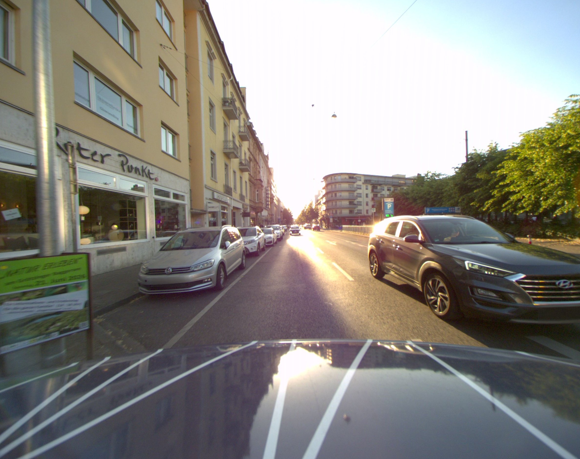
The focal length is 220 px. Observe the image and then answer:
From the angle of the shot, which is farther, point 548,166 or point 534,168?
point 534,168

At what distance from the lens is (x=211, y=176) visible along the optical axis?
17647 millimetres

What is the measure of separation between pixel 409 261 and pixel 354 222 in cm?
7422

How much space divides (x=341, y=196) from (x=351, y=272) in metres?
67.4

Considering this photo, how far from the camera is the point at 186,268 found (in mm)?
4965

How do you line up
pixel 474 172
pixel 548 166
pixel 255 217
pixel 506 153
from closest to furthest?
pixel 548 166 → pixel 506 153 → pixel 474 172 → pixel 255 217

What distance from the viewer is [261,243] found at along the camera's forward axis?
1306 centimetres

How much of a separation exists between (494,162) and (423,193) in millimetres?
16087

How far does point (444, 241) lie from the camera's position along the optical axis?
5.03 m

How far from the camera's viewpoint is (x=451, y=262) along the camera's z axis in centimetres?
332

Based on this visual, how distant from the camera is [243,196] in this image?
2736cm

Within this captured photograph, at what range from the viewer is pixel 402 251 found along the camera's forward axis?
4542 mm

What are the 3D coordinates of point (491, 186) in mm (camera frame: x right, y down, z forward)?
(17361, -3686, 18855)

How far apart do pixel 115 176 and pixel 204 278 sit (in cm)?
618

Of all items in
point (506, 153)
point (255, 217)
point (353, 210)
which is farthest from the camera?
point (353, 210)

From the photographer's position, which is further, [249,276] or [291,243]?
[291,243]

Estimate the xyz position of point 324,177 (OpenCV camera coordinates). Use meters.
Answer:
(12.08, -18.26, 79.00)

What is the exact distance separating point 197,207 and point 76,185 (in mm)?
9157

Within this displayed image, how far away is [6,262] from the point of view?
5128mm

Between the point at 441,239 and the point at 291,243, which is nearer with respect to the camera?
the point at 441,239

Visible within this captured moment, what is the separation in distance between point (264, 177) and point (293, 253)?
127ft

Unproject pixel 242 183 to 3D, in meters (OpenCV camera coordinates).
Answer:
(-5.98, -5.76, 28.09)

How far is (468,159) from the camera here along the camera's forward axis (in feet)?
74.7
